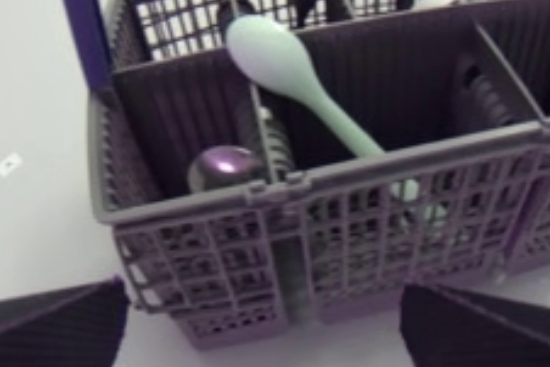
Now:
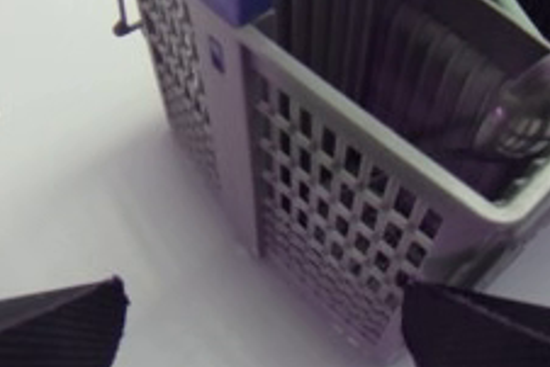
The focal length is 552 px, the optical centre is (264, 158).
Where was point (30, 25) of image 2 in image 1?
[40, 97]
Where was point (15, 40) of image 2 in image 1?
[30, 108]
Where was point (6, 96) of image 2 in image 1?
[26, 148]
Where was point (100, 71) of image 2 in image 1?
hidden
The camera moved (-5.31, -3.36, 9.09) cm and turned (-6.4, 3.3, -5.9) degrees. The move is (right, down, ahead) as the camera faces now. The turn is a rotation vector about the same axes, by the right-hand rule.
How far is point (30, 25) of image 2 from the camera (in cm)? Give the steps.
Same point in image 1: (40, 97)
Lens distortion: too large to triangulate
Depth ≈ 29.4 cm
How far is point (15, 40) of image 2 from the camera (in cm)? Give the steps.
Same point in image 1: (30, 108)
Lens distortion: too large to triangulate
Depth ≈ 28.8 cm
